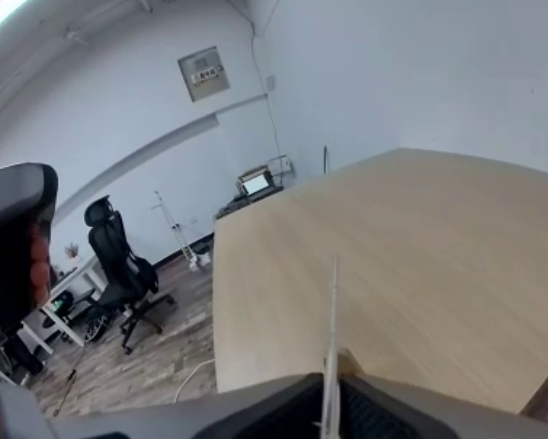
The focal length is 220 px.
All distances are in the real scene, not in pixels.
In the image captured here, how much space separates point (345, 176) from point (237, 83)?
2.517m

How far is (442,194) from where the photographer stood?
0.459 m

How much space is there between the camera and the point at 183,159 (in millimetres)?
2898

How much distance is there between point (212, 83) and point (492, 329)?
10.646 ft

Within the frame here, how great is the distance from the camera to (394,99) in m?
0.973

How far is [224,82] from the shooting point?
265.4cm

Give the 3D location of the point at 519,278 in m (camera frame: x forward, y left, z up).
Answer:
(0.175, -0.337, -0.064)

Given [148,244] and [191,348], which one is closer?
[191,348]

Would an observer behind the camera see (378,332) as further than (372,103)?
No

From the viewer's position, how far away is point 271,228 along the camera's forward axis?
2.109ft

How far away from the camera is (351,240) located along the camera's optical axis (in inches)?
16.74

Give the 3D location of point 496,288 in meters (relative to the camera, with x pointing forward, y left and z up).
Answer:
(0.184, -0.292, -0.079)

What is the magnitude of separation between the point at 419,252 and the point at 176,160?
121.96 inches

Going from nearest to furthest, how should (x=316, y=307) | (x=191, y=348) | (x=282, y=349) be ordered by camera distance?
(x=282, y=349) → (x=316, y=307) → (x=191, y=348)

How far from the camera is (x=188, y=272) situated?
105.82 inches

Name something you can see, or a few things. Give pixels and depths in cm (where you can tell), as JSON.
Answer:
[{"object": "card", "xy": [332, 332]}, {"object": "office chair", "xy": [121, 268], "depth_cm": 166.5}]

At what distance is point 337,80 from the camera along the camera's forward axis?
1376 millimetres

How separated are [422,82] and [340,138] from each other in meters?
0.910
